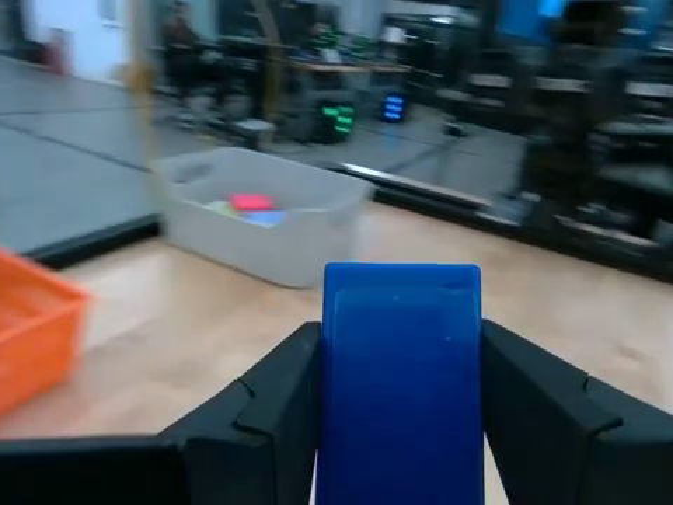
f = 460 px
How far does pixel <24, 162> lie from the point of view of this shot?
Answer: It's roughly 3.29 m from the lens.
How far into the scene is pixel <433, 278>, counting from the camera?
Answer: Around 0.10 m.
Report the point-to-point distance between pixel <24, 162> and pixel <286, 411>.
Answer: Roughly 3.96 m.
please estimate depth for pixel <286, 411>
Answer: Roughly 0.07 m from the viewpoint.
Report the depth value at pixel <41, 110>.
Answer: Pixel <41, 110> sits about 4.17 m away.
